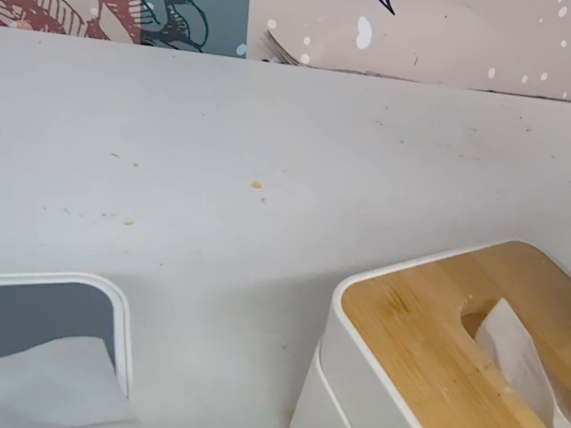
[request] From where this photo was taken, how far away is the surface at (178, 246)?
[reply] 336 millimetres
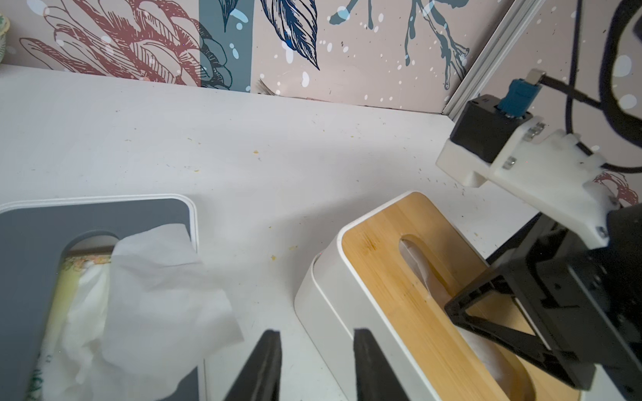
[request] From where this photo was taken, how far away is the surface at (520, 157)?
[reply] 153 millimetres
